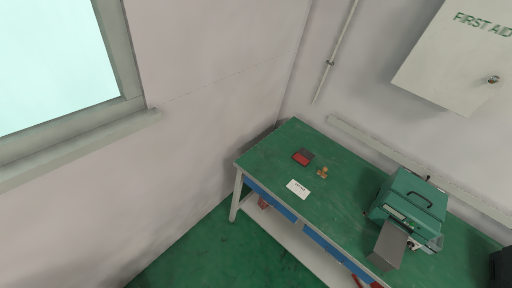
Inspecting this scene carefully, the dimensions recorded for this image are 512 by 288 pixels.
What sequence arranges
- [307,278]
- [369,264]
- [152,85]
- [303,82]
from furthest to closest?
[307,278], [303,82], [369,264], [152,85]

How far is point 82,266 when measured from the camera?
105.3 centimetres

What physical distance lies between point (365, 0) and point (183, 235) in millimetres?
1986

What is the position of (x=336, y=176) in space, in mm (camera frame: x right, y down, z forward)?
(511, 206, 1404)

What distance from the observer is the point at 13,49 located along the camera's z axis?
1.684 feet

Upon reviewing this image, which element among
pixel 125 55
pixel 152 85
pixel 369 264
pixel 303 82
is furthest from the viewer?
pixel 303 82

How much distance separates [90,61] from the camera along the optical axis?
2.122 feet

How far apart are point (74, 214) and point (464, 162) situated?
6.167 ft

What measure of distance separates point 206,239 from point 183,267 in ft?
0.823

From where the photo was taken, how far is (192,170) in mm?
1338

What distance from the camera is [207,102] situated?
1086 millimetres

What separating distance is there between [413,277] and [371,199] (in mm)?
412

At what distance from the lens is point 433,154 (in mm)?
1292

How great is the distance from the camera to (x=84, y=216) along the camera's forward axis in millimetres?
890

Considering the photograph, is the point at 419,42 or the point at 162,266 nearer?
the point at 419,42

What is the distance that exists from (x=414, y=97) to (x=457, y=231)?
810mm

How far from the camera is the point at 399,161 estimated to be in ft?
4.639

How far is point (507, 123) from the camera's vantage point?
1.029 m

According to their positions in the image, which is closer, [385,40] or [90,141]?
[90,141]

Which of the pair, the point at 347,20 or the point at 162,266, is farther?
the point at 162,266

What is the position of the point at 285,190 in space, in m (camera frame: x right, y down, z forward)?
(0.169, 0.266, 1.267)

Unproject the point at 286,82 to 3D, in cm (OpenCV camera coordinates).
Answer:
(23.1, -46.6, 167.8)

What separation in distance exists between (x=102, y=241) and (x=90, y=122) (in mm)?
674
